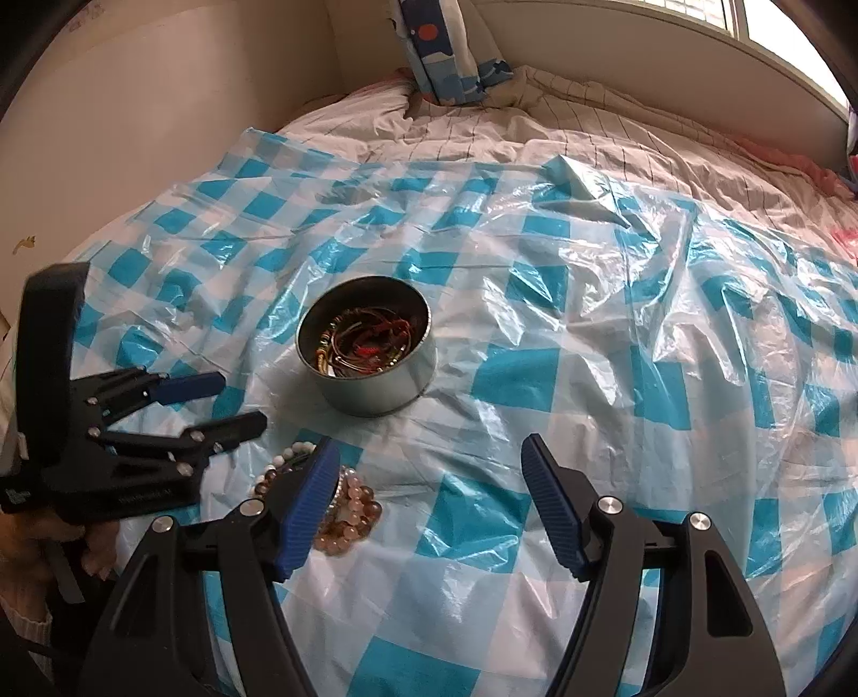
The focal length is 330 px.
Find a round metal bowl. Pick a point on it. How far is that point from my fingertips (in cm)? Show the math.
Where the fingertips would meet: at (433, 450), depth: about 12.9 cm
Round metal bowl: at (379, 393), depth: about 21.3 cm
Ahead = object depth - fingertip depth = 21.3 - 12.9 = 8.4 cm
Right of the fingertips: about -3.4 cm
Down from the fingertips: about -1.5 cm
Total distance = sqrt(ahead^2 + right^2 + down^2) = sqrt(8.4^2 + (-3.4)^2 + (-1.5)^2) = 9.2 cm
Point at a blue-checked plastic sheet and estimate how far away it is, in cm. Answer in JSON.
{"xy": [674, 347], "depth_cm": 20.6}
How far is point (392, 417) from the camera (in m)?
0.227
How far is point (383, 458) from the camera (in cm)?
20.5
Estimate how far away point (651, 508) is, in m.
0.148
